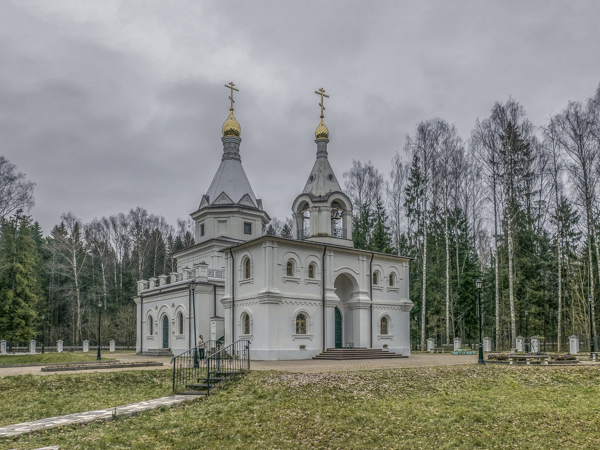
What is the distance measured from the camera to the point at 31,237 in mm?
41974

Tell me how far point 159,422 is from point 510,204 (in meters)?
25.6

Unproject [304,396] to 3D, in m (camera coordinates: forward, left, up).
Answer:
(13.04, -0.12, -4.46)

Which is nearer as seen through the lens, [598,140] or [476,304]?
[598,140]

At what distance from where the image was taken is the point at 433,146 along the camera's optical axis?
35413mm

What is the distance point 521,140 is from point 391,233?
54.9ft

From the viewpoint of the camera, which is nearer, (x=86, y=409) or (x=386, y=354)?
(x=86, y=409)

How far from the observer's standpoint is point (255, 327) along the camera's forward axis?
24.5 m

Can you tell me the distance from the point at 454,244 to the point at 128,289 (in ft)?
110

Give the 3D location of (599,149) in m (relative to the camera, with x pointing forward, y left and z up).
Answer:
(28.41, -16.95, 4.29)

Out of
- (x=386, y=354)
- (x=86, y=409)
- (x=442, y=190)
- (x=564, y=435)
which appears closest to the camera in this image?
(x=564, y=435)

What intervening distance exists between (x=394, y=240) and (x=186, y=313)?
21806 millimetres

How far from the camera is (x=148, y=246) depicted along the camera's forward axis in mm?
56059

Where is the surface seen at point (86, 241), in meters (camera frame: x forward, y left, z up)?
(58.22, 24.87, -1.97)

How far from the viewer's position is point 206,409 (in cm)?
1215

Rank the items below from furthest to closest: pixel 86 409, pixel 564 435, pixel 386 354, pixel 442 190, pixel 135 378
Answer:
pixel 442 190
pixel 386 354
pixel 135 378
pixel 86 409
pixel 564 435

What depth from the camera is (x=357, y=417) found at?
36.9 feet

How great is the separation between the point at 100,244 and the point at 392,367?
4704 cm

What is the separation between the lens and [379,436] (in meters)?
10.1

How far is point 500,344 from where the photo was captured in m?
31.8

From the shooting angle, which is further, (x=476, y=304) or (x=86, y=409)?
(x=476, y=304)

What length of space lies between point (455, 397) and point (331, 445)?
5164mm

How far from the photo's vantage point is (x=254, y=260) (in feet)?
82.7
